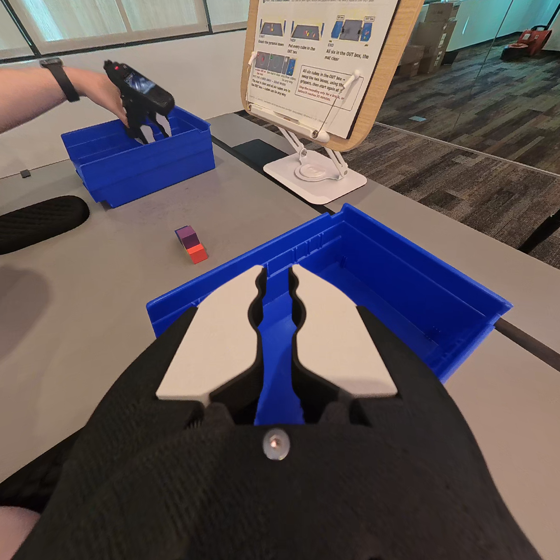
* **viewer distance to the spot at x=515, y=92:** 313.1 centimetres
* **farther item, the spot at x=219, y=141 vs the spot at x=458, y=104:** the spot at x=458, y=104
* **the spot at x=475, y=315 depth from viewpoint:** 23.9 centimetres
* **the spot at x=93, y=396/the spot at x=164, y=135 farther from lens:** the spot at x=164, y=135
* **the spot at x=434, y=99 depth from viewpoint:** 312.0 centimetres
